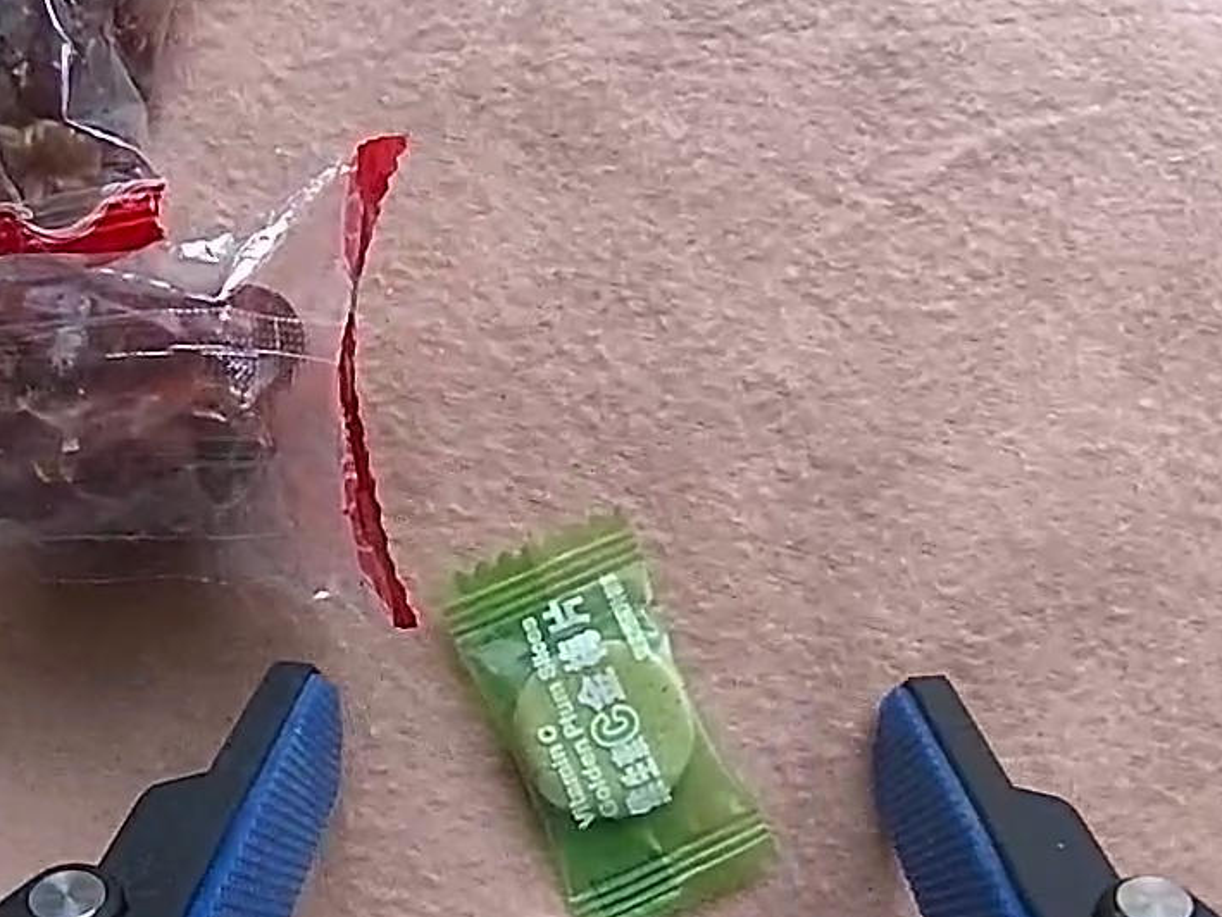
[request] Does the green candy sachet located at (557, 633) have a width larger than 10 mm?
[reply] yes
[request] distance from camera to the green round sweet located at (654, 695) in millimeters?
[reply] ~122 mm
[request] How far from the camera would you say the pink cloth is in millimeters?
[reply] ~135 mm
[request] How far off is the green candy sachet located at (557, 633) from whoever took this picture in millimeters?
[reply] ~125 mm
